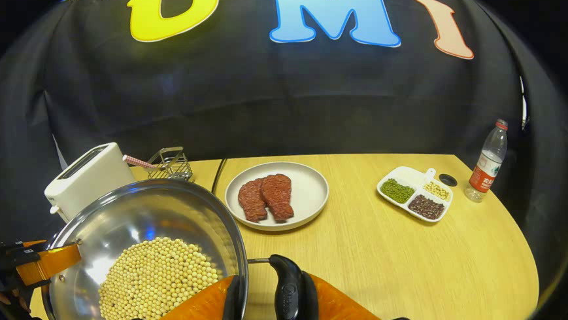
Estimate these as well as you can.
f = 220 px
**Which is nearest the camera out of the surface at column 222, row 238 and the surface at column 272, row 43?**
the surface at column 222, row 238

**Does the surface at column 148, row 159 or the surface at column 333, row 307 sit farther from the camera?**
the surface at column 148, row 159

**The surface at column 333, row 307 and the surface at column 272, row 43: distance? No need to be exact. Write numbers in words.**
fifty-nine centimetres

